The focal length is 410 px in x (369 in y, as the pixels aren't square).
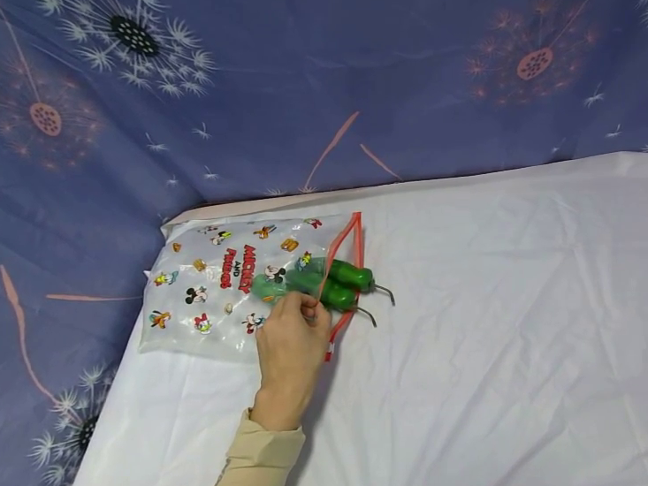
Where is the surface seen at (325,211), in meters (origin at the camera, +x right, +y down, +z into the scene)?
(0.005, -0.057, 0.688)

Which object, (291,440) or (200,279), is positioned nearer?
(291,440)

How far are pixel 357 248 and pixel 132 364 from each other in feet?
1.153

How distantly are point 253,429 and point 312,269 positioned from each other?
0.232 meters

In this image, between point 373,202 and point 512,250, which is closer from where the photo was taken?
point 512,250

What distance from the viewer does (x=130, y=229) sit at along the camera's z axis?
2.242ft

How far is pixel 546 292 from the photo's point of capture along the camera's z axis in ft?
1.687

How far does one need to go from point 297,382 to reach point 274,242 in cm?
24.0

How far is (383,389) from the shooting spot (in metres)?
0.493

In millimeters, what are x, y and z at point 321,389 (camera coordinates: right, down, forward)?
(-3, 202, 512)

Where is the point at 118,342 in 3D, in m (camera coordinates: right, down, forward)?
(-0.290, 0.161, 0.646)

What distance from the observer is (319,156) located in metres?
0.609

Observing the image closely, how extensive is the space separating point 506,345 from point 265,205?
1.539 feet

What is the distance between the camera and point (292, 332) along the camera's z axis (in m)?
0.449

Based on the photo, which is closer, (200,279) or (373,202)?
(200,279)

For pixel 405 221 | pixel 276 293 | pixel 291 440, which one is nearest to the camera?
pixel 291 440

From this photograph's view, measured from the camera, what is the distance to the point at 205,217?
2.451 ft

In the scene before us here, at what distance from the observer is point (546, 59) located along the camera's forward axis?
1.424 feet

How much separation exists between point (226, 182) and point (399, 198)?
28.5 cm

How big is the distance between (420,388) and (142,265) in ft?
1.565

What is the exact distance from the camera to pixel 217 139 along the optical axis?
622 millimetres

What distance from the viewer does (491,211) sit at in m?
0.621

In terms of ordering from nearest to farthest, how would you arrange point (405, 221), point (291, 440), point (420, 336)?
point (291, 440), point (420, 336), point (405, 221)
